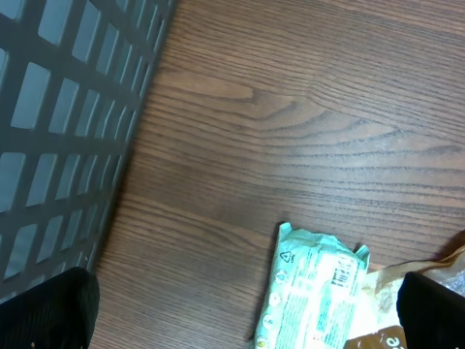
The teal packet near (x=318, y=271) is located 18 cm from the end effector's fingertips.
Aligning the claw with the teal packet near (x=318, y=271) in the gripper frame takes 6 cm right and 11 cm down.
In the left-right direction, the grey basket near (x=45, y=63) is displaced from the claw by 8 cm left.
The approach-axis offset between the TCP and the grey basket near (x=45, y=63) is 7 cm.
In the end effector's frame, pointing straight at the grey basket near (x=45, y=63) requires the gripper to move up.
